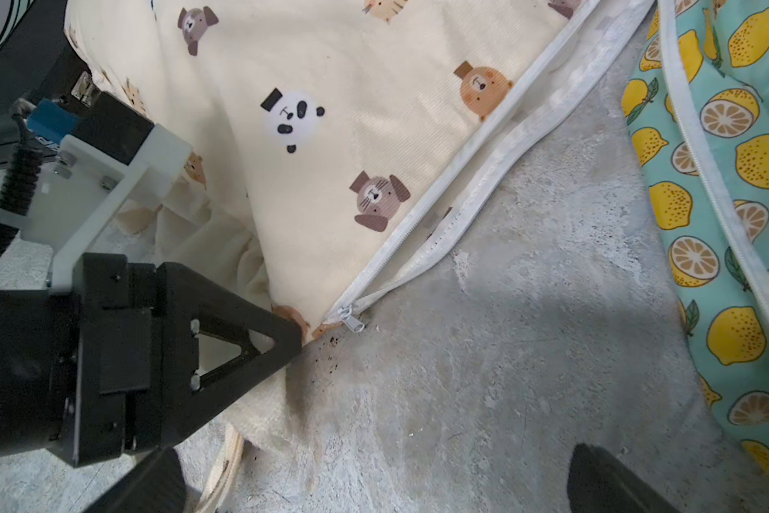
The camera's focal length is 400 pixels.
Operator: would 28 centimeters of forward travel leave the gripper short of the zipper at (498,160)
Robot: No.
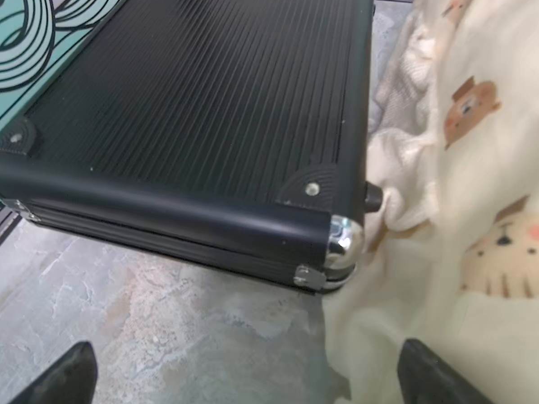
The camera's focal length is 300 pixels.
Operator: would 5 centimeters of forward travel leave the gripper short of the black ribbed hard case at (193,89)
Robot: Yes.
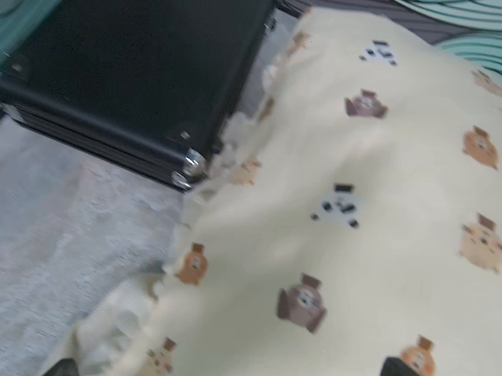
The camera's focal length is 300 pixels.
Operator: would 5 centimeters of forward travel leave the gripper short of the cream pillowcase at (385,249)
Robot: Yes.
